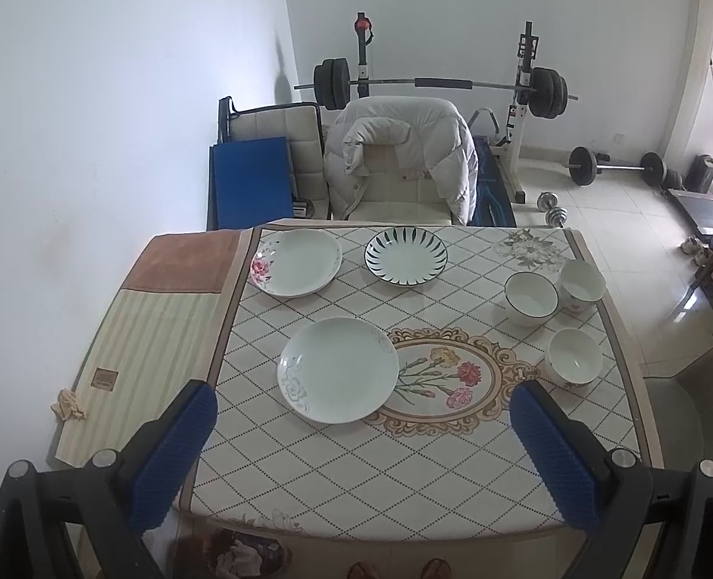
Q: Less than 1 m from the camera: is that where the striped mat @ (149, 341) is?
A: Yes.
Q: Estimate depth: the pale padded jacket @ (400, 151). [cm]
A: 123.5 cm.
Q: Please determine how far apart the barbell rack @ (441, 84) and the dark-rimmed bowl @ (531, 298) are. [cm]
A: 160.6 cm.
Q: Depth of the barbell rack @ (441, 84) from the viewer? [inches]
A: 68.7 in.
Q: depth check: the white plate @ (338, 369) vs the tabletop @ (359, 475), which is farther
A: The white plate.
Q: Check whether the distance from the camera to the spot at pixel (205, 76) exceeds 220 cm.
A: No.
